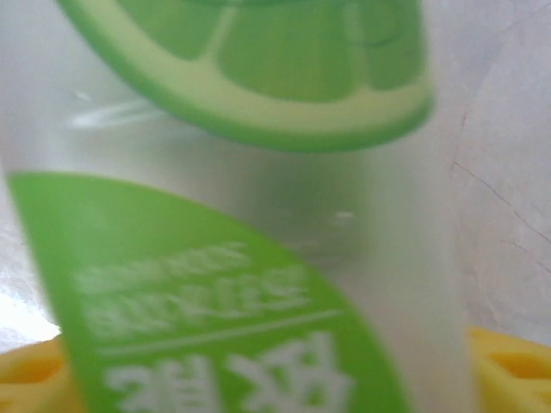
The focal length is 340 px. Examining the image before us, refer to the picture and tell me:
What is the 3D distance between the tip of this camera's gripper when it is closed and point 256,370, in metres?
0.046

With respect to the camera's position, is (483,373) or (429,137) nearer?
(483,373)

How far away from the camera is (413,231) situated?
8.7cm

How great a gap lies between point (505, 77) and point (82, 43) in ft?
0.338

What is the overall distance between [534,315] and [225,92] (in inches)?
4.11

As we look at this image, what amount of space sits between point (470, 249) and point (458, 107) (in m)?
0.038

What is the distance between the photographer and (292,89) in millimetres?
77

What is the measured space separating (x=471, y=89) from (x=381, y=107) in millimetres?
26

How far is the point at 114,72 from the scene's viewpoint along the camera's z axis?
0.077 meters

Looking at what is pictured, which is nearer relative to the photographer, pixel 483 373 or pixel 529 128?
pixel 483 373

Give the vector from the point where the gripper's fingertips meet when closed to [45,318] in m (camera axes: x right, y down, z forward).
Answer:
(-0.065, -0.004, 0.001)

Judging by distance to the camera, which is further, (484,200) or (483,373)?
(484,200)

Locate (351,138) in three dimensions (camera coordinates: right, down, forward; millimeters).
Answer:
(19, -16, 79)

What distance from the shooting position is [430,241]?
0.089 meters

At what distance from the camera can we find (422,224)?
3.43 inches

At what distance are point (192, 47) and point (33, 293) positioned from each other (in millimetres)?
79

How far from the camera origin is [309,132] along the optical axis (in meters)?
0.078

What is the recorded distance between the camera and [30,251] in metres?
0.090

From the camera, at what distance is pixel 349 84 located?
0.077 m

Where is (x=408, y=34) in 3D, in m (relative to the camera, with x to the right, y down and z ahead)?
(0.033, -0.042, 0.080)

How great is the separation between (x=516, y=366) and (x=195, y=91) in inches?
3.49

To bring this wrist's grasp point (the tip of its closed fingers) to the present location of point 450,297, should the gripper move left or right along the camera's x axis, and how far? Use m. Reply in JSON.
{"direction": "right", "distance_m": 0.048}

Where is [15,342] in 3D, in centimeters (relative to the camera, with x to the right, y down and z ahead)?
(-7.3, 3.8, 9.5)

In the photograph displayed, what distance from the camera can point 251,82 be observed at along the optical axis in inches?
3.04
